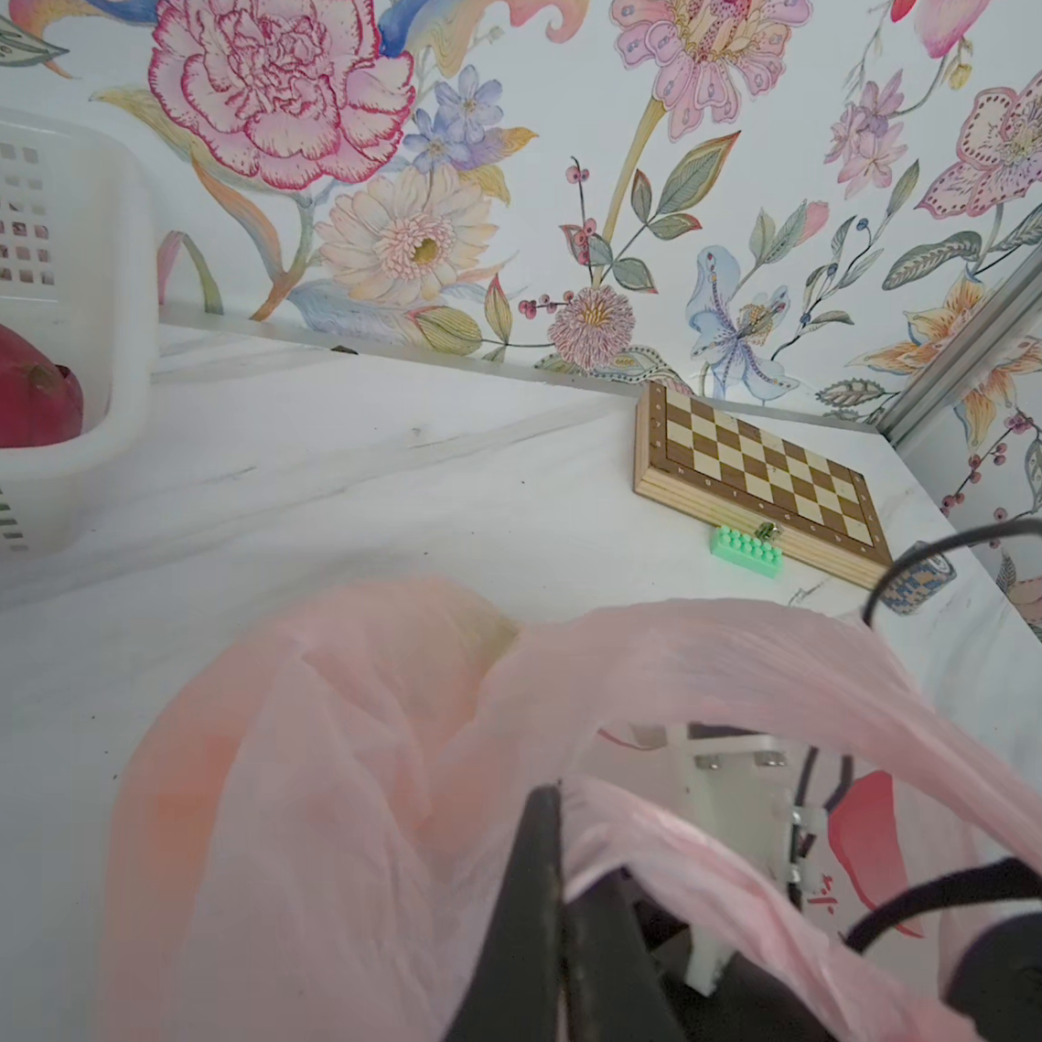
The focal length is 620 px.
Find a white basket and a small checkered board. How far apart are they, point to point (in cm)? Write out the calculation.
White basket: at (5, 198), depth ≈ 36.2 cm
Small checkered board: at (743, 479), depth ≈ 53.0 cm
Difference across the image ≈ 50.9 cm
Depth difference = 53.0 - 36.2 = 16.8 cm
Straight-line distance = √(difference across the image² + depth difference²) = √(50.9² + 16.8²) = 53.6 cm
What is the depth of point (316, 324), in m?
0.519
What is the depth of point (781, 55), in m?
0.476
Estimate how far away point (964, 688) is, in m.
0.514
